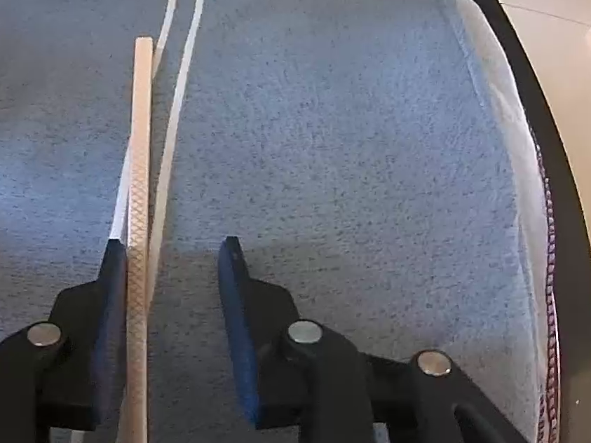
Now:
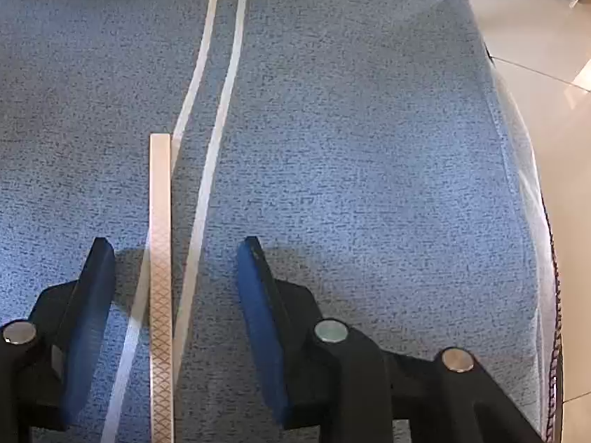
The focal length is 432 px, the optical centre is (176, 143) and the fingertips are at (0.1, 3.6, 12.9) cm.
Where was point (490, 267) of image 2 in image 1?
[458, 178]
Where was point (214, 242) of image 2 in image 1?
[183, 171]
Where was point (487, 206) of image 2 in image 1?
[452, 120]
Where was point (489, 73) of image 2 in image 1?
out of view
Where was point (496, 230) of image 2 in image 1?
[463, 143]
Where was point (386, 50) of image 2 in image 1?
out of view
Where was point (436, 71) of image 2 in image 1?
[395, 2]
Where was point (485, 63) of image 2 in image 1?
out of view
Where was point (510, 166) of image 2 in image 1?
[479, 82]
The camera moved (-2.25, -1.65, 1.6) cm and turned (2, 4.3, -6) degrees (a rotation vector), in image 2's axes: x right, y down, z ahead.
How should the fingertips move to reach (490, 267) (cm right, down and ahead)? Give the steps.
Match in image 1: (458, 178)
Lens distortion: too large to triangulate
Depth by eye ≈ 11.5 cm
Right of the camera ≈ 10.8 cm
Down from the camera ≈ 4.3 cm
From the fingertips = (right, down, depth) - fingertips = (10.8, 4.3, 11.5) - (0.1, 3.6, 12.9) = (10.7, 0.7, -1.4) cm
Between the fingers? no
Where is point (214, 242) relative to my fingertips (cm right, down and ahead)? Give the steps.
Match in image 1: (183, 171)
Lens distortion: small
Corrected for the turn = (183, 171) rotated by (-2, -4.3, 6) degrees = (147, 185)
Disparity in x = 147 - 214 = -67 px
Pixels from centre = 147 - 176 = -29 px
Depth = (focal length * move right - pixels from centre * move ahead) / disparity = (432 * (-2.25) - (-29) * 1.6) / (-67) = (-972 - (-46.4)) / (-67) = -925.6 / (-67) = 13.8 cm
Right of the camera = (x - centre x) * depth / focal length = (214 - 176) * 13.8 / 432 = 1.2 cm
Down from the camera = (y - centre y) * depth / focal length = (242 - 143) * 13.8 / 432 = 3.2 cm
From the fingertips = (right, down, depth) - fingertips = (1.2, 3.2, 13.8) - (0.1, 3.6, 12.9) = (1.1, -0.4, 0.9) cm
Between the fingers? maybe
